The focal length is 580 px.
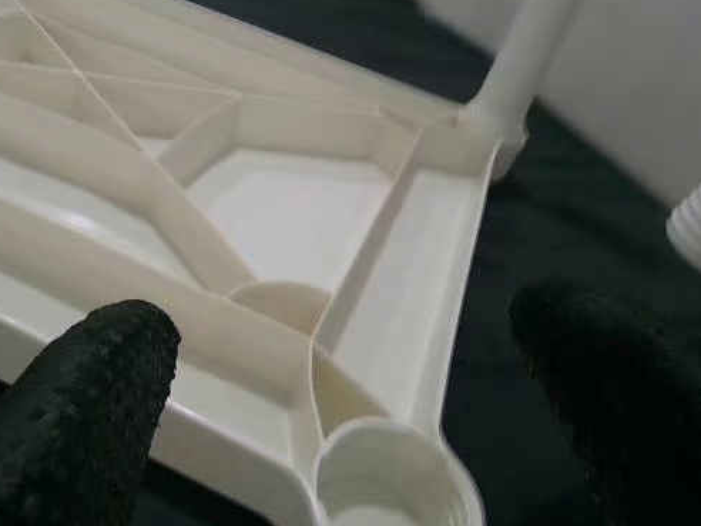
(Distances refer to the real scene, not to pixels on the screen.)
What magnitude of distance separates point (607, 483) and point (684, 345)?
20mm

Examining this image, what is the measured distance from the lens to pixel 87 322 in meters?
0.085

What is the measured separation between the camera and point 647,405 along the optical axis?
7.1 cm

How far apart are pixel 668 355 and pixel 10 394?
0.079 metres

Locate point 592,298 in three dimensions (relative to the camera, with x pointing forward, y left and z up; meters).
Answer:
(0.085, -0.035, -0.005)

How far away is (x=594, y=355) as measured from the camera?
0.264 feet

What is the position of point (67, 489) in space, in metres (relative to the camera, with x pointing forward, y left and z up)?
(0.059, 0.030, -0.024)

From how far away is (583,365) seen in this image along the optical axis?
83 millimetres

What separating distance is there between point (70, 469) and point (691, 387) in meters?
0.068

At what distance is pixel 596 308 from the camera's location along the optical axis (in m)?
0.083

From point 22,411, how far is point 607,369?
0.072 metres

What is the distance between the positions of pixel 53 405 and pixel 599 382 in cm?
6.8

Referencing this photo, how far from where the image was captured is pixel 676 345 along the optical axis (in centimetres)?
7.2

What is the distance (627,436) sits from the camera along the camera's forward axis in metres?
0.073

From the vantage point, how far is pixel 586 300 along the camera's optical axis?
8.6 cm

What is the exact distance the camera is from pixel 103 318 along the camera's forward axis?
85 millimetres

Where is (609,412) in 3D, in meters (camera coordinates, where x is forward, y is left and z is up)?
(0.077, -0.034, -0.019)
